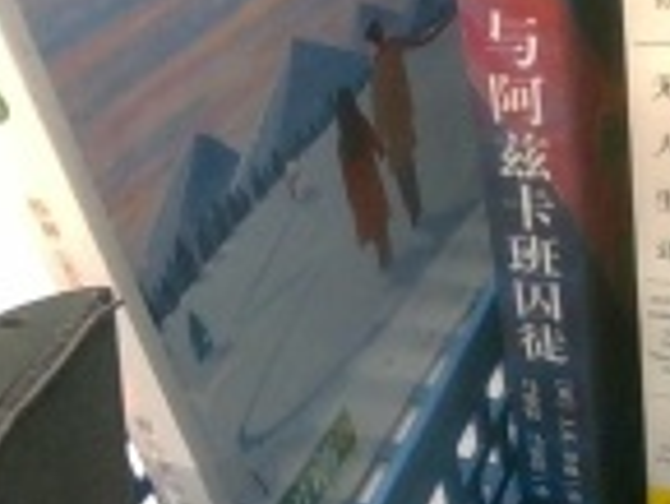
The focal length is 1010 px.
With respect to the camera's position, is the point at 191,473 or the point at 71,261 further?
the point at 191,473

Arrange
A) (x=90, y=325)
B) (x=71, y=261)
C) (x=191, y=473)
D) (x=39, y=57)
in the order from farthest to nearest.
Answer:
(x=191, y=473)
(x=71, y=261)
(x=39, y=57)
(x=90, y=325)

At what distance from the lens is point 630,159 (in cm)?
16.4

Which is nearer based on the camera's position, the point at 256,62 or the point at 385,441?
the point at 256,62

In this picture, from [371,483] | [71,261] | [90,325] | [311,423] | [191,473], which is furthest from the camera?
[371,483]

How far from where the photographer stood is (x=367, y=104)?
0.839 feet

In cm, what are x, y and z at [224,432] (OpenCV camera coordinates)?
(-2.4, 3.9, 21.9)

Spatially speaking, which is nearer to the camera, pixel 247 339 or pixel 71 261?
pixel 71 261

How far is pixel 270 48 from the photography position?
21.9 cm

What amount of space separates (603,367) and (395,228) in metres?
0.10

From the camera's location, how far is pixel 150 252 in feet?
0.64

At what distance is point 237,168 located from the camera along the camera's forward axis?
214 millimetres

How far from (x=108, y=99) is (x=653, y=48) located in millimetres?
93

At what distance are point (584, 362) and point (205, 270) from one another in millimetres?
79

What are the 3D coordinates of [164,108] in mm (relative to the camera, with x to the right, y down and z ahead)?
(-32, -27, 193)

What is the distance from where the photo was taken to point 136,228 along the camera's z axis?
19.0 cm

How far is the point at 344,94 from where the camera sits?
246 mm

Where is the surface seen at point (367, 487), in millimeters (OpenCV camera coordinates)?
(10, 66, 280)

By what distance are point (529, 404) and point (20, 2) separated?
11.5cm

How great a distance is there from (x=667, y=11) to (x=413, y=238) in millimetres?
145

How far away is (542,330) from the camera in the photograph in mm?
180

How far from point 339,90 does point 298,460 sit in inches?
3.56

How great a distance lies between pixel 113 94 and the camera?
181 millimetres
